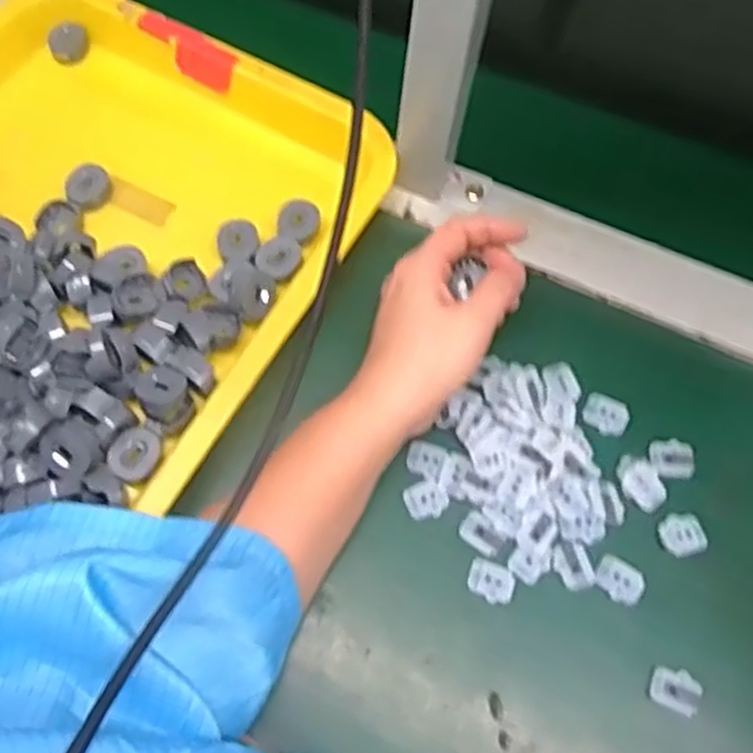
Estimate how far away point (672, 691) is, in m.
0.365
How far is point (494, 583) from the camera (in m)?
0.392
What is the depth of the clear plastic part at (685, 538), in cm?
40.2
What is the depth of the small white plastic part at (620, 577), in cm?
39.2
